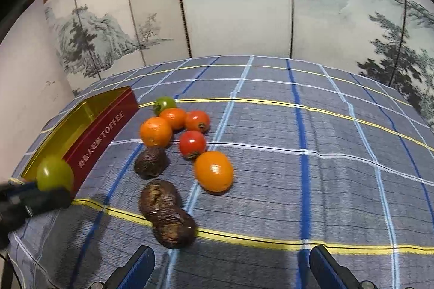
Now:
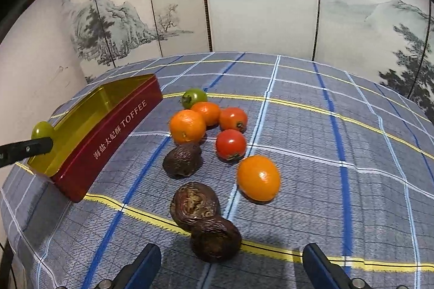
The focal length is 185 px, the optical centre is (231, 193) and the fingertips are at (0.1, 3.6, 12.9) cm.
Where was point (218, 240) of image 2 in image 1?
[173, 226]
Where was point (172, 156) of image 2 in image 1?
[140, 159]
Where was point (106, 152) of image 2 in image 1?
[89, 161]
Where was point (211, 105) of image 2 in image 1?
[178, 110]
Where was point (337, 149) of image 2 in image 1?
[299, 138]
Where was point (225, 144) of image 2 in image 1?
[186, 144]
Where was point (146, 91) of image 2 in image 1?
[122, 103]
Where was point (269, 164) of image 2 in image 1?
[221, 158]
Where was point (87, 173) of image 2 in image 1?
[73, 181]
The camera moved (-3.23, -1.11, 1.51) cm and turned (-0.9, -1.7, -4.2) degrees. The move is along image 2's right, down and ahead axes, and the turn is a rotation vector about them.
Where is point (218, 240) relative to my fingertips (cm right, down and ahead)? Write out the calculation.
Same point in image 1: (173, 226)
Lens distortion: small
With the camera's turn undone = (173, 226) rotated by (0.9, 1.7, 4.2) degrees = (177, 219)
Disparity in x = 177 - 218 = -41 px
Pixels from centre = 177 - 231 = -54 px
Depth = (focal length · move right - pixels from centre · move ahead) / disparity = (185 · (-3.23) - (-54) · 1.51) / (-41) = (-597.55 - (-81.54)) / (-41) = -516.01 / (-41) = 12.6 cm
Right of the camera = (x - centre x) · depth / focal length = (218 - 231) · 12.6 / 185 = -0.9 cm
Down from the camera = (y - centre y) · depth / focal length = (240 - 193) · 12.6 / 185 = 3.2 cm
Offset = (right, down, depth) - fingertips = (-0.9, 3.2, 12.6) - (0.1, 3.6, 12.9) = (-1.0, -0.4, -0.3) cm
Between the fingers? yes
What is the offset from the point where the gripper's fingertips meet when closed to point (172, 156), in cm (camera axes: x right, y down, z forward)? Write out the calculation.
Same point in image 1: (140, 159)
Lens distortion: too large to triangulate
Depth ≈ 15.8 cm
Right of the camera ≈ -5.3 cm
Down from the camera ≈ -3.4 cm
Offset = (right, down, depth) - fingertips = (-5.3, -3.4, 15.8) - (0.1, 3.6, 12.9) = (-5.4, -7.0, 2.9) cm
Between the fingers? no
